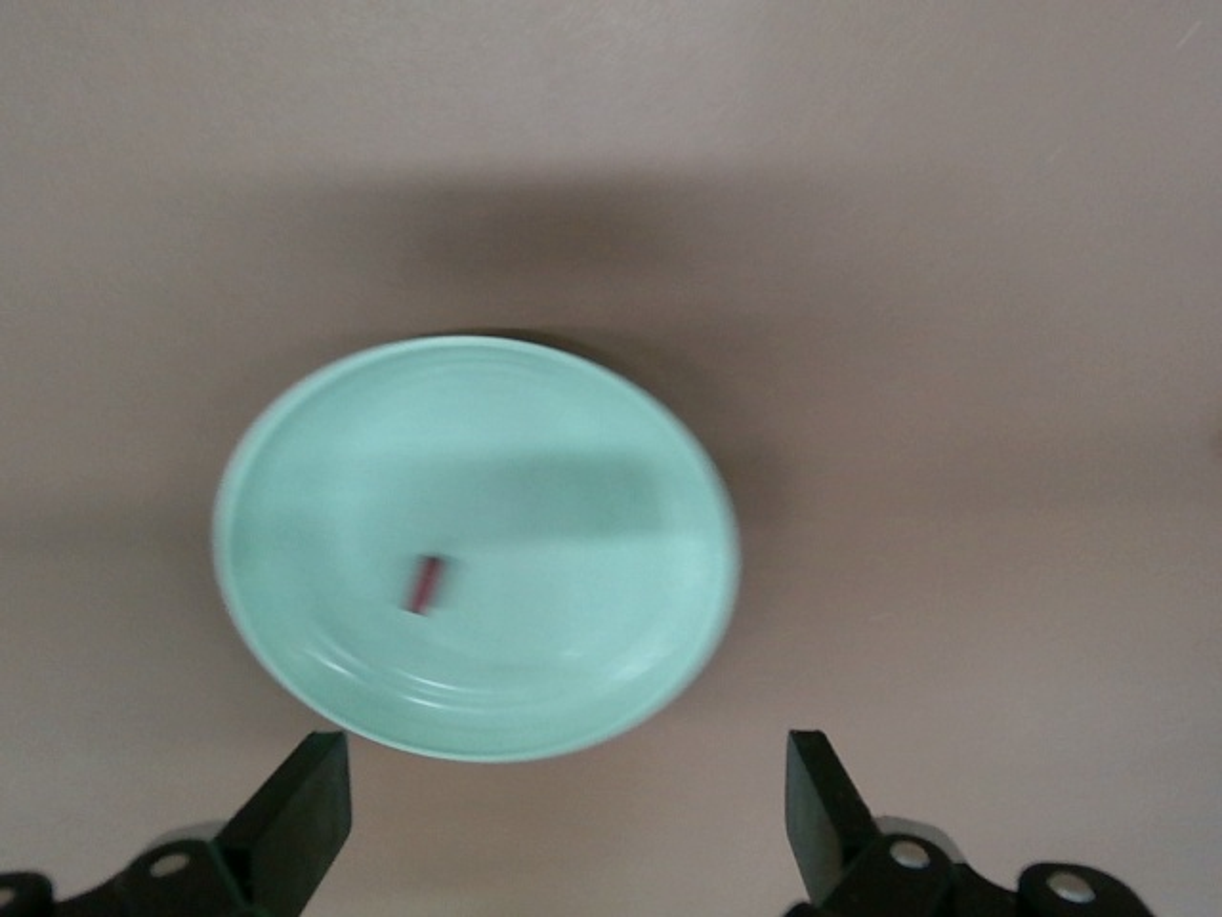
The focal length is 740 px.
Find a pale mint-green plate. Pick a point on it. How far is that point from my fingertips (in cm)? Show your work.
Where the fingertips would meet: at (570, 746), depth ≈ 16.4 cm
Pale mint-green plate: at (499, 457), depth ≈ 29.0 cm
Ahead = object depth − fingertip depth = 29.0 − 16.4 = 12.6 cm
Right of the fingertips ≈ -3.6 cm
Down from the fingertips ≈ -6.6 cm
Straight-line distance = √(ahead² + right² + down²) = √(12.6² + (-3.6)² + (-6.6)²) = 14.7 cm
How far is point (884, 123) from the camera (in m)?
0.250
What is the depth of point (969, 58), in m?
0.242
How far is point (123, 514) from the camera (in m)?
0.296
